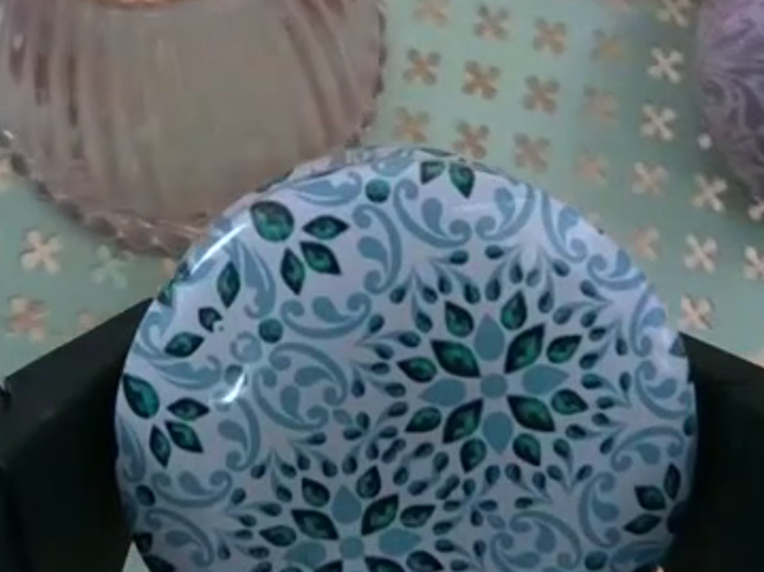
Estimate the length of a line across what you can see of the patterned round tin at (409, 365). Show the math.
Real size ≈ 6.1 cm
Endpoints: (124, 365), (688, 365)
Size in the image = 688 - 124 = 564 px
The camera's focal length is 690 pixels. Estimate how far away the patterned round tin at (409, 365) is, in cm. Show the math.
Depth = focal length * real size / size in the image = 690 * 6.1 / 564 = 7.5 cm
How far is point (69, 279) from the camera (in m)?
0.114
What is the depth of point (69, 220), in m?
0.115
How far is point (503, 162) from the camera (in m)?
0.123
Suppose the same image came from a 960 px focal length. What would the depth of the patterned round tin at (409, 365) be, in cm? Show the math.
Depth = focal length * real size / size in the image = 960 * 6.1 / 564 = 10.4 cm
